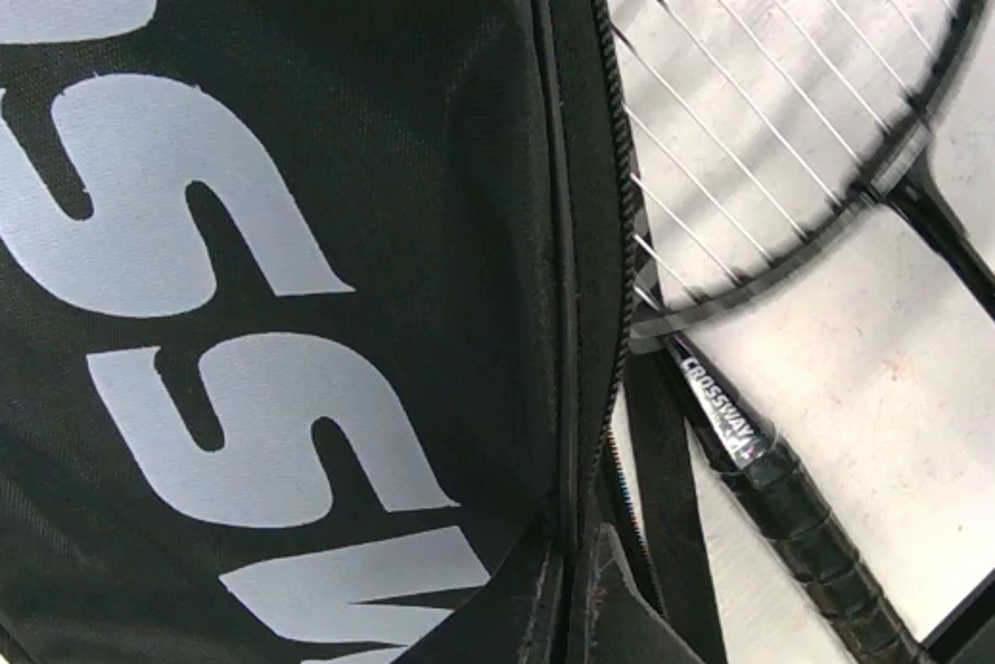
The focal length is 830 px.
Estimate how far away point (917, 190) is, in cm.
27.1
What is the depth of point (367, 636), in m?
0.239
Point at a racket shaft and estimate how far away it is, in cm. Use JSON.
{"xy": [758, 465], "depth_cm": 26.9}
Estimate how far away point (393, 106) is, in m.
0.176
